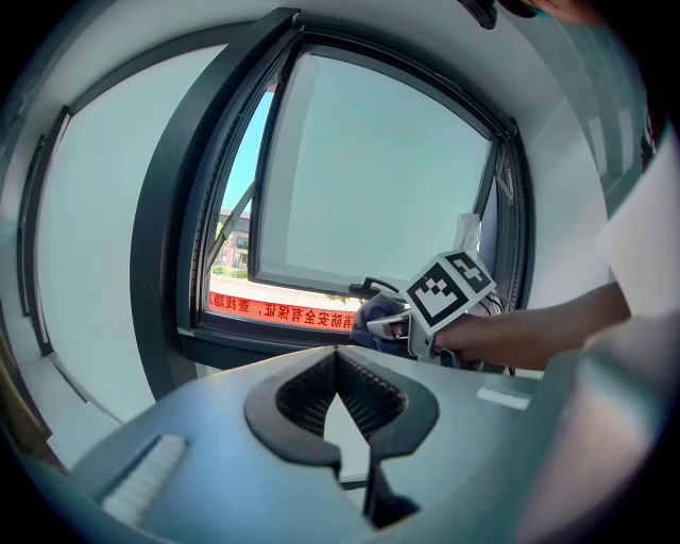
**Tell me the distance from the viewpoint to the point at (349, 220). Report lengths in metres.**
0.497 m.

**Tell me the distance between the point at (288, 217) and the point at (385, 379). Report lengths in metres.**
0.487 m.

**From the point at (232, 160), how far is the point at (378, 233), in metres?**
0.454 m.

